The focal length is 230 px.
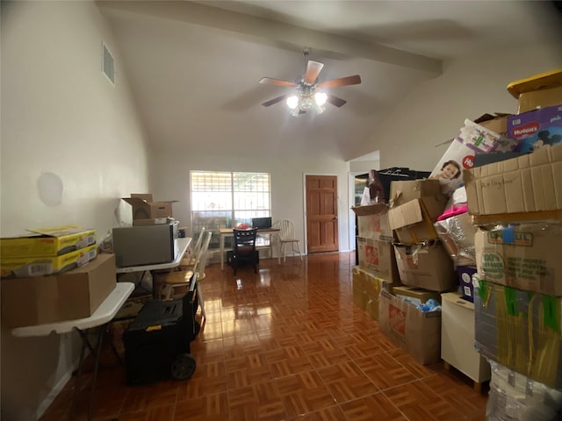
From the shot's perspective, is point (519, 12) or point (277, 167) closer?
point (519, 12)

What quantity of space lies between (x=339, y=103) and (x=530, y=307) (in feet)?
9.06

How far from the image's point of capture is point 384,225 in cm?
229

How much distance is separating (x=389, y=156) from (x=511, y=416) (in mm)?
3819

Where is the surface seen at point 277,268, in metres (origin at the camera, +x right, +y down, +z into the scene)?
(-0.06, 1.15, 4.51)

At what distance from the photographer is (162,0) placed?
206 cm

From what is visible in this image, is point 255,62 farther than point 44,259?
Yes

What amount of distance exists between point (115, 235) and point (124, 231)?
0.07 m

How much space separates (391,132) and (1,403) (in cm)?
506

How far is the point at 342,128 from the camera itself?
461 cm

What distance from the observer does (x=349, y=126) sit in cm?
455

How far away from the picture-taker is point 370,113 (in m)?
4.18

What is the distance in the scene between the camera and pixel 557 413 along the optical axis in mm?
947

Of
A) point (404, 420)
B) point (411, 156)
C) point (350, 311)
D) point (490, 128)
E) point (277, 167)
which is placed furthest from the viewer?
point (277, 167)

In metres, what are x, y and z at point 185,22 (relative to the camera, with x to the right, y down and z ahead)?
(-0.89, -1.76, 2.14)

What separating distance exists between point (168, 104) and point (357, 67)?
2.87 m

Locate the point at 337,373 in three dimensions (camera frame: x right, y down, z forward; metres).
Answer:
(0.41, 1.17, 1.66)

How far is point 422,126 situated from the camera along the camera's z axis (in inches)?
139

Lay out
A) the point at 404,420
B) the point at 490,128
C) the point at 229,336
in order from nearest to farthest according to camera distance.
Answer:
the point at 404,420
the point at 490,128
the point at 229,336

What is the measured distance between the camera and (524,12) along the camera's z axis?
205 cm

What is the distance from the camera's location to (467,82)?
2895mm

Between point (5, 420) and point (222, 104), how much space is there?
3.77 m

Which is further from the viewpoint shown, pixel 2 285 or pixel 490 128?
pixel 490 128
